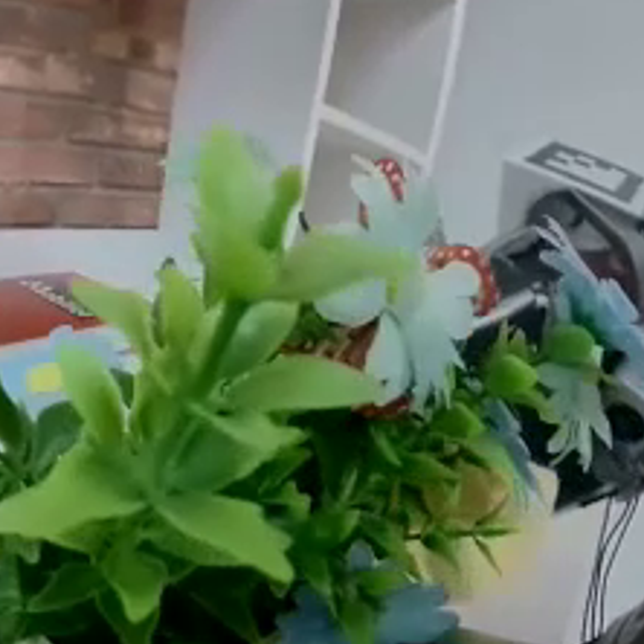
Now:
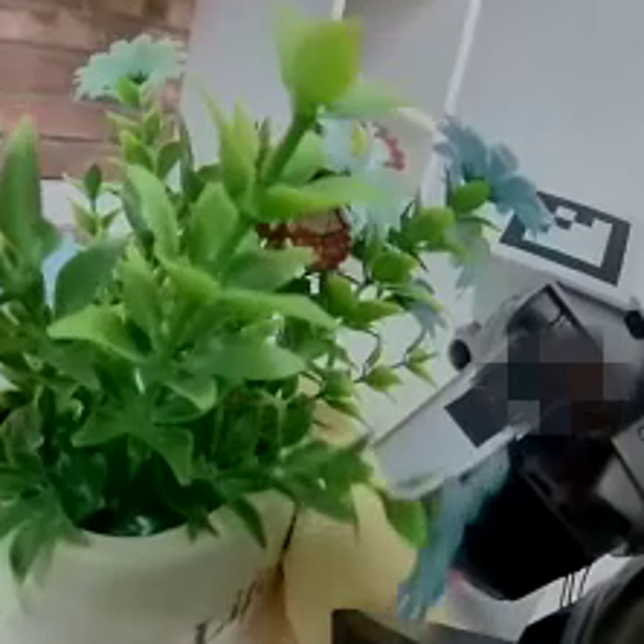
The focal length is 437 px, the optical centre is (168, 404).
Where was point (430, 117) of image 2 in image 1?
[417, 149]
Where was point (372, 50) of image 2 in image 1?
[361, 85]
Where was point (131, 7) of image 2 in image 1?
[117, 50]
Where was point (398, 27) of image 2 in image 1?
[381, 60]
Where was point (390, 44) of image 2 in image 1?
[373, 77]
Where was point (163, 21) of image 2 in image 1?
[150, 63]
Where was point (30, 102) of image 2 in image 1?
[19, 149]
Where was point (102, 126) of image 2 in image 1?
[90, 173]
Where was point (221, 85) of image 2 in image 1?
[211, 127]
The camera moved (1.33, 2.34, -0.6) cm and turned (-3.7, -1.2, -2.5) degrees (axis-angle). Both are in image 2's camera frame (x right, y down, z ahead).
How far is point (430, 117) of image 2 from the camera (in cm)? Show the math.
In image 1: (417, 149)
Lens distortion: too large to triangulate
Depth by eye ≈ 49.5 cm
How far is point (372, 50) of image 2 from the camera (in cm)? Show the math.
In image 1: (361, 85)
Lens distortion: too large to triangulate
Depth by eye ≈ 53.0 cm
